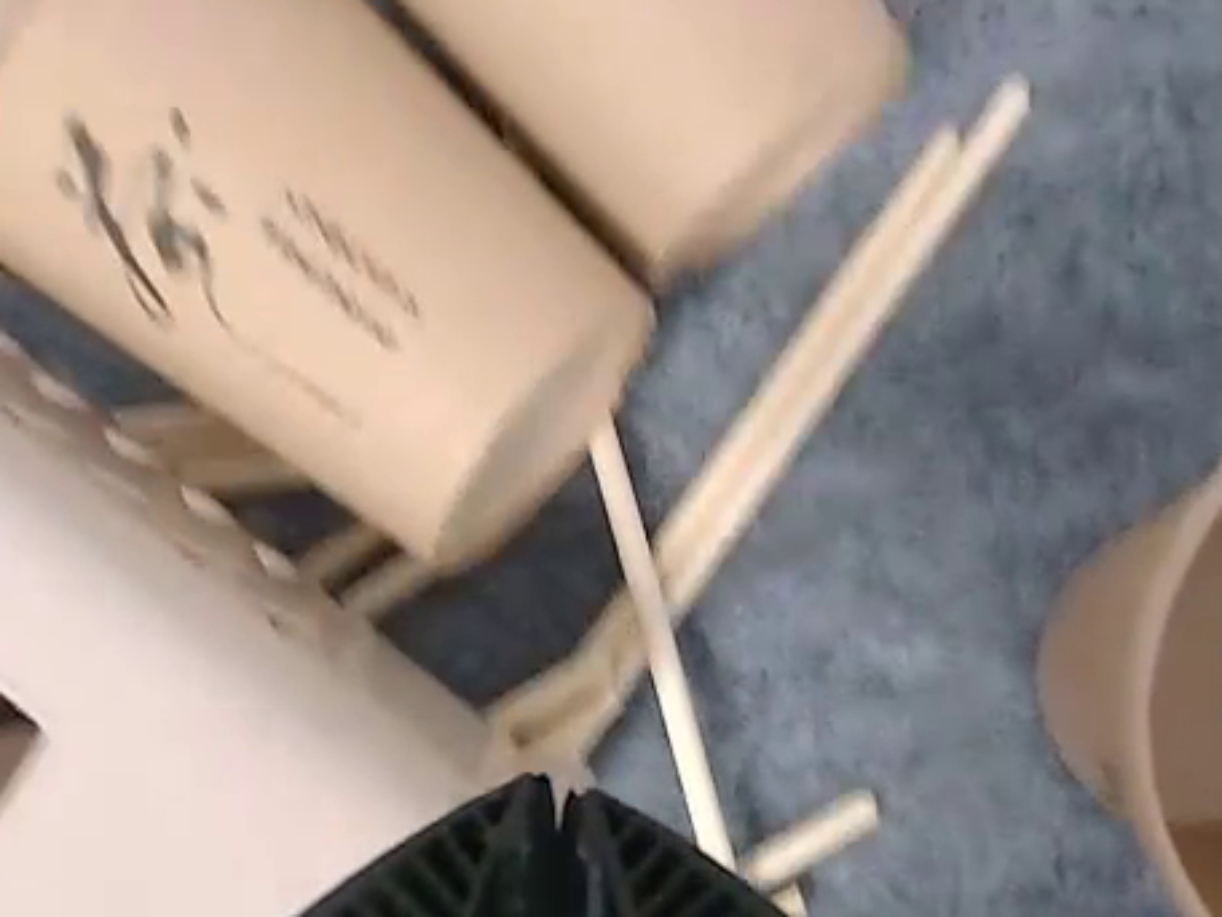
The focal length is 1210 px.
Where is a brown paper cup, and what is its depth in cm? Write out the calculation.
Position in the image: (229, 167)
Opposite edges: (174, 379), (404, 42)
Apparent size = sqrt((404 - 174)^2 + (379 - 42)^2) = 408 px
Physical size ≈ 6.1 cm
Depth = focal length * physical size / apparent size = 1210 * 6.1 / 408 = 18.1 cm
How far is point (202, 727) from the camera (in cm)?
15.4
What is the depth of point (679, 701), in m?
0.213
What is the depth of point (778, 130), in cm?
17.2
